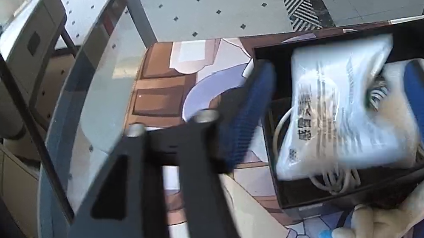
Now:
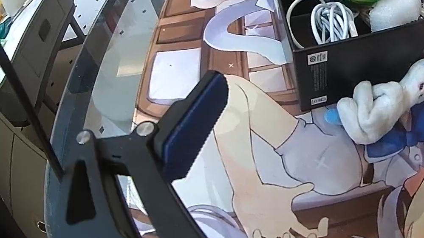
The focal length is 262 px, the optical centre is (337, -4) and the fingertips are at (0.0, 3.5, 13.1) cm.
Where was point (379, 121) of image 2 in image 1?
out of view
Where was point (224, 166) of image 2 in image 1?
out of view
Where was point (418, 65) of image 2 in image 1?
out of view
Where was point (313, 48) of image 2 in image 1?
[305, 203]
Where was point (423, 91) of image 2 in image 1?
out of view
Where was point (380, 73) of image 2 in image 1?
[382, 193]
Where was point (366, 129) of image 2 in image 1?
out of view
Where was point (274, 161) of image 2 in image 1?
out of view
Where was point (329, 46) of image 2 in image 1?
[327, 197]
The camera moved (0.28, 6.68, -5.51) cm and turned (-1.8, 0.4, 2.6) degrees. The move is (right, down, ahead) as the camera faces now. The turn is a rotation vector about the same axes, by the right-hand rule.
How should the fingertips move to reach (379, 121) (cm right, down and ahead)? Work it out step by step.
Same point in image 1: out of view, so can't triangulate
Depth ≈ 16.0 cm
Right of the camera ≈ 2.8 cm
Down from the camera ≈ 8.4 cm
Offset = (right, down, depth) - fingertips = (2.8, 8.4, 16.0) - (0.0, 3.5, 13.1) = (2.8, 4.9, 2.9) cm
Between the fingers? no
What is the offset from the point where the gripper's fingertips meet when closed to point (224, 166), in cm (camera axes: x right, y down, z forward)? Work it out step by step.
Same point in image 1: out of view, so can't triangulate
Depth ≈ 14.8 cm
Right of the camera ≈ -8.3 cm
Down from the camera ≈ 12.4 cm
Offset = (right, down, depth) - fingertips = (-8.3, 12.4, 14.8) - (0.0, 3.5, 13.1) = (-8.3, 8.9, 1.7) cm
Between the fingers? no
